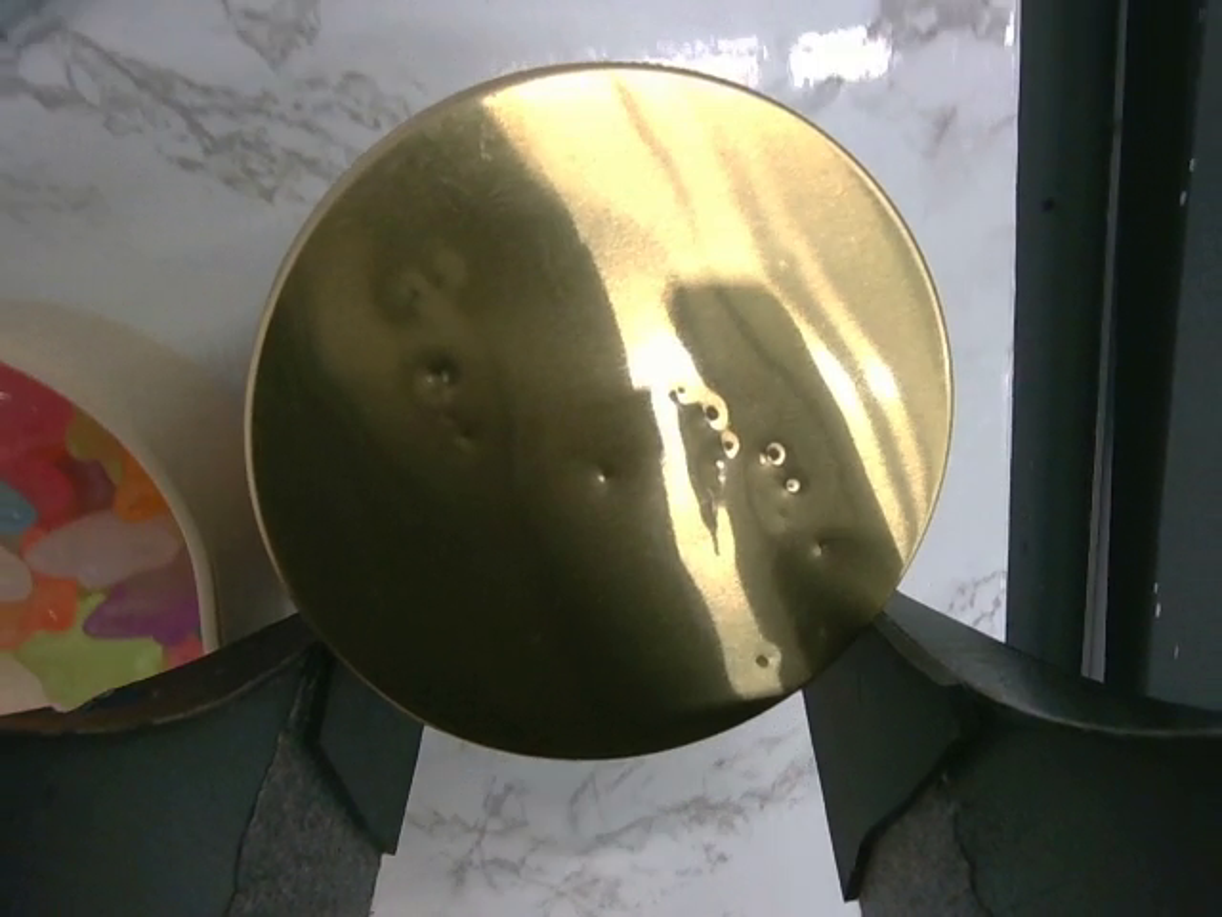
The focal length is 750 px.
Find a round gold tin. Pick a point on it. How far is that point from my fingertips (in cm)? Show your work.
Where the fingertips would meet: at (613, 555), depth ≈ 14.9 cm
Round gold tin: at (602, 402), depth ≈ 8.4 cm
Ahead = object depth - fingertip depth = 8.4 - 14.9 = -6.5 cm
Right of the fingertips ≈ 0.0 cm
Down from the fingertips ≈ -2.5 cm
Total distance = sqrt(ahead^2 + right^2 + down^2) = sqrt((-6.5)^2 + 0.0^2 + (-2.5)^2) = 7.0 cm
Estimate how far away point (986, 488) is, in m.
0.173
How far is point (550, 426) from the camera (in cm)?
8.4
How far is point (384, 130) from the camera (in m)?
0.132
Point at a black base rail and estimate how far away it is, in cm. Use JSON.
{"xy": [1117, 344], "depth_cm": 17.6}
